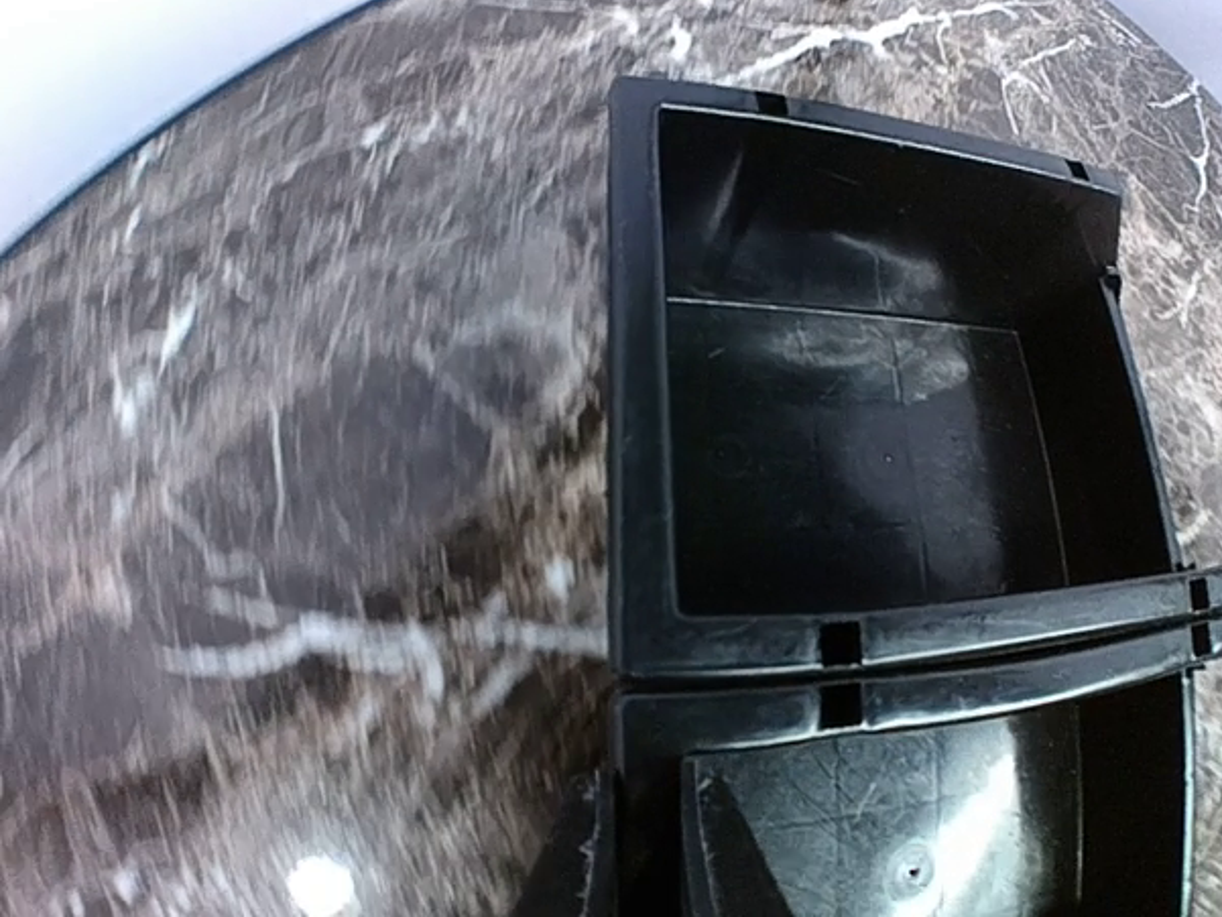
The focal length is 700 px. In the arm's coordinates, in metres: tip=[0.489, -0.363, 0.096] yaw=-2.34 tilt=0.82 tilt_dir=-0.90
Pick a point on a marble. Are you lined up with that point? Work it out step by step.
Marble: at (306, 338)
Going straight down, the gripper lands at: (608, 763)
Error right in the picture: about -0.090 m
Error up in the picture: about 0.115 m
Picture right, in the arm's axes = (cos(yaw), sin(yaw)) = (cos(-2.34), sin(-2.34)) = (-0.696, -0.718)
Picture up, in the arm's axes = (-sin(yaw), cos(yaw)) = (0.718, -0.696)
Move = error right * picture right + error up * picture up = -0.090 * (-0.696, -0.718) + 0.115 * (0.718, -0.696) = (0.145, -0.015) m
Goal = tip + move = (0.489, -0.363) + (0.145, -0.015) = (0.634, -0.378) m
Length of the move = sqrt(0.145^2 + (-0.015)^2) = 0.146 m
Lined up (within 0.02 m)? 0.146 >= 0.02, so no
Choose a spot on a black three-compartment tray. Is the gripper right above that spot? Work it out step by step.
Black three-compartment tray: at (915, 623)
Going straight down, the gripper lands at: (608, 763)
Error right in the picture: about 0.043 m
Error up in the picture: about 0.025 m
Picture right, in the arm's axes = (cos(yaw), sin(yaw)) = (cos(-2.34), sin(-2.34)) = (-0.696, -0.718)
Picture up, in the arm's axes = (-sin(yaw), cos(yaw)) = (0.718, -0.696)
Move = error right * picture right + error up * picture up = 0.043 * (-0.696, -0.718) + 0.025 * (0.718, -0.696) = (-0.012, -0.048) m
Goal = tip + move = (0.489, -0.363) + (-0.012, -0.048) = (0.477, -0.411) m
Length of the move = sqrt((-0.012)^2 + (-0.048)^2) = 0.049 m
Lined up (within 0.02 m)? 0.049 >= 0.02, so no
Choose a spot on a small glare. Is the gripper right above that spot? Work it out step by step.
Small glare: at (318, 881)
Going straight down, the gripper lands at: (608, 763)
Error right in the picture: about -0.075 m
Error up in the picture: about -0.036 m
Picture right, in the arm's axes = (cos(yaw), sin(yaw)) = (cos(-2.34), sin(-2.34)) = (-0.696, -0.718)
Picture up, in the arm's axes = (-sin(yaw), cos(yaw)) = (0.718, -0.696)
Move = error right * picture right + error up * picture up = -0.075 * (-0.696, -0.718) + (-0.036) * (0.718, -0.696) = (0.026, 0.079) m
Goal = tip + move = (0.489, -0.363) + (0.026, 0.079) = (0.515, -0.284) m
Length of the move = sqrt(0.026^2 + 0.079^2) = 0.083 m
Lined up (within 0.02 m)? 0.083 >= 0.02, so no
